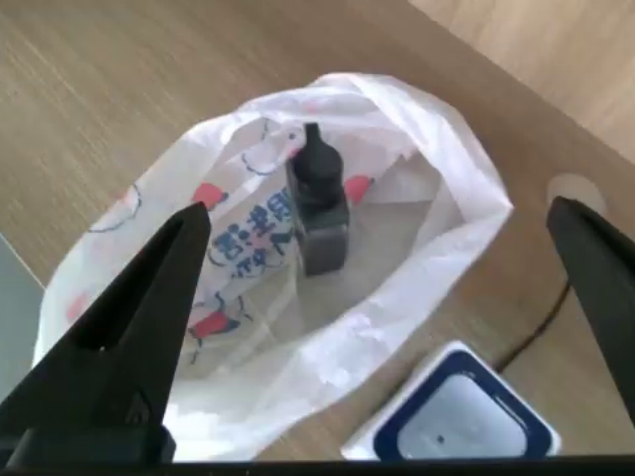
<question>Where in the image do you see the shopping bag, and how far from the camera (in cm)?</question>
<answer>(238,232), 37.2 cm</answer>
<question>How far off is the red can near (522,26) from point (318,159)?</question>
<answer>no red can in this image</answer>
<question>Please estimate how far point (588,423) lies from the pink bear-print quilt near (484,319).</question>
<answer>can't see any pink bear-print quilt</answer>
